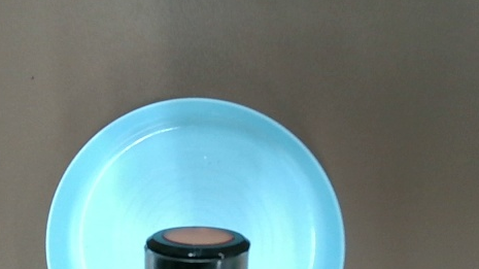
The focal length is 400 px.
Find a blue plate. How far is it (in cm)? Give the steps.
Location: (179, 162)
Opposite edges: (49, 219), (341, 222)
Span in pixels = sqrt((341 - 49)^2 + (222 - 219)^2) = 292 px
Actual span: about 18.3 cm
Depth = focal length * actual span / span in pixels = 400 * 18.3 / 292 = 25.1 cm
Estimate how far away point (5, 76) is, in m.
0.259
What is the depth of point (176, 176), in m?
0.260
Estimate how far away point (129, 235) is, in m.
0.262
